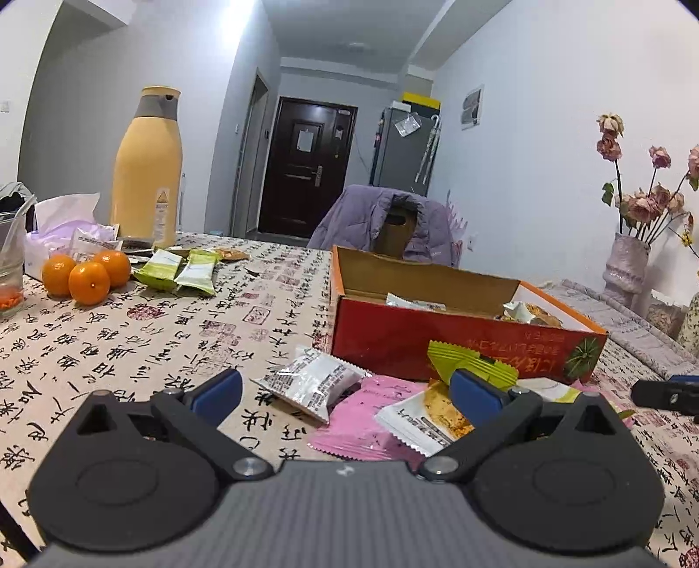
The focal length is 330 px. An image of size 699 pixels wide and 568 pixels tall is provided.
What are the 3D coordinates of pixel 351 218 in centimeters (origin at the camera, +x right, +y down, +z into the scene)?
(2.1, -29.1, 127.5)

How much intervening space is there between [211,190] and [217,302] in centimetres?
261.8

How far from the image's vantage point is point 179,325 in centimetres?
30.1

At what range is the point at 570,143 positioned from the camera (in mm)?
1061

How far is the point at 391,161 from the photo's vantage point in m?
2.995

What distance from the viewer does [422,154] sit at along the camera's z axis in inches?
116.47

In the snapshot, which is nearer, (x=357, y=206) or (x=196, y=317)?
(x=196, y=317)

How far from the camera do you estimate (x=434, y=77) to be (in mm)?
3136

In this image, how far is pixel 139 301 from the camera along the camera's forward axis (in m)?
0.329

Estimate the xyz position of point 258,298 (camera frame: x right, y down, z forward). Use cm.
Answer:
(-11.3, 0.9, 41.1)

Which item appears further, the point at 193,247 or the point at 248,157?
the point at 248,157

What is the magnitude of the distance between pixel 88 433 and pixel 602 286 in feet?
4.164

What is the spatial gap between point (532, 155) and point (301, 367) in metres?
1.673

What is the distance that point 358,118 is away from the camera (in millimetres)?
4365

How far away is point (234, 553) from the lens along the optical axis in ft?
0.116

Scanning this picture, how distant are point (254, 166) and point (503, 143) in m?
3.192

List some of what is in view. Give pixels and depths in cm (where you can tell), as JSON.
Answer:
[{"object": "red cardboard box", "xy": [397, 334], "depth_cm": 26.8}, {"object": "tall yellow bottle", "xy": [146, 171], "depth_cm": 46.1}, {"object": "silver packet", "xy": [313, 382], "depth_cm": 22.1}, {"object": "pink packet", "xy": [367, 419]}, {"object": "white-and-orange packet", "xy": [427, 420], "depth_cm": 17.4}]

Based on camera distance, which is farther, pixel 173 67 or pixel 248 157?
pixel 248 157
